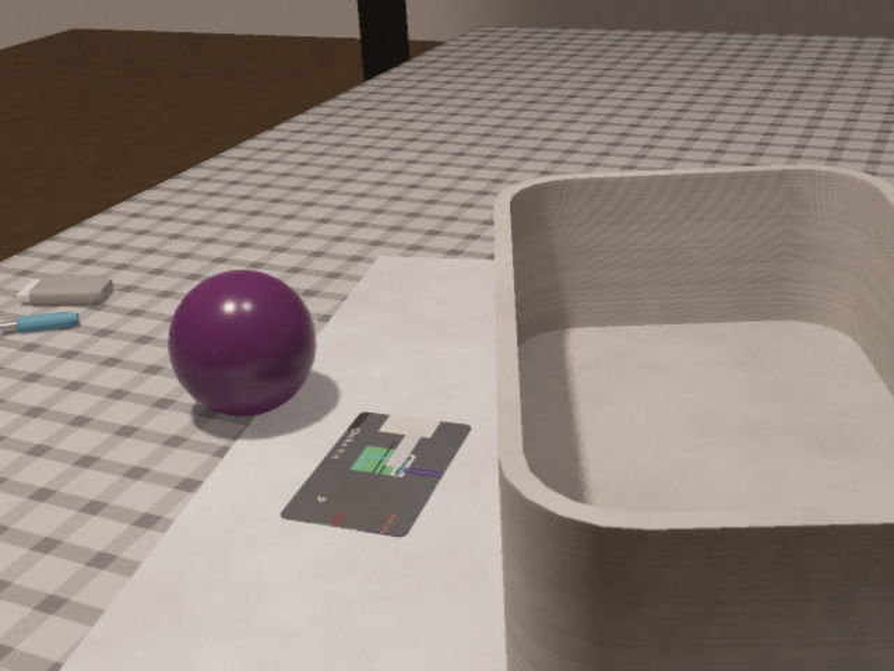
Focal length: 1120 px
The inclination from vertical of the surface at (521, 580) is 0°.
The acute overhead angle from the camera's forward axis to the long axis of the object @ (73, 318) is 81°.
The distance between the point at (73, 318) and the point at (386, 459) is 23.7 cm.
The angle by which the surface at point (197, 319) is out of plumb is 41°.
